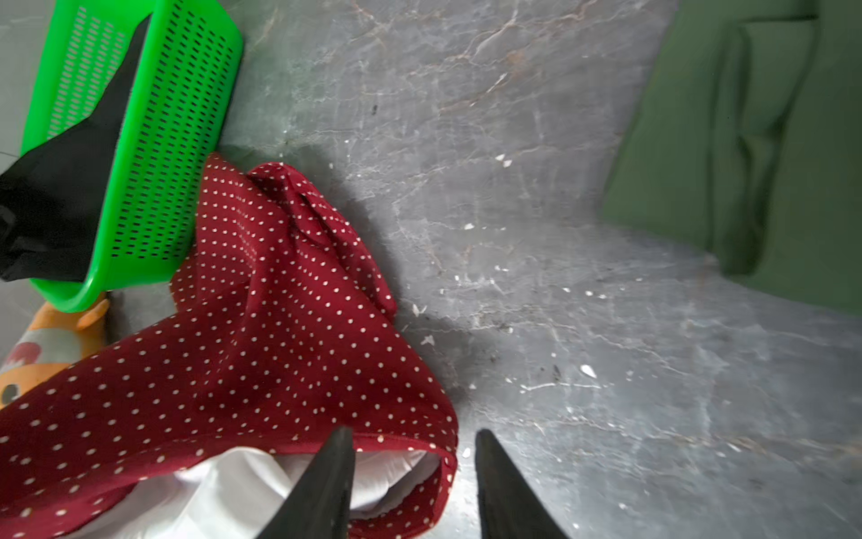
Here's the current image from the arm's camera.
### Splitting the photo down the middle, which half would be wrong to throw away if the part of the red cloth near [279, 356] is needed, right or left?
left

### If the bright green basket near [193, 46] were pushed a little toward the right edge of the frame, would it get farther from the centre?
no

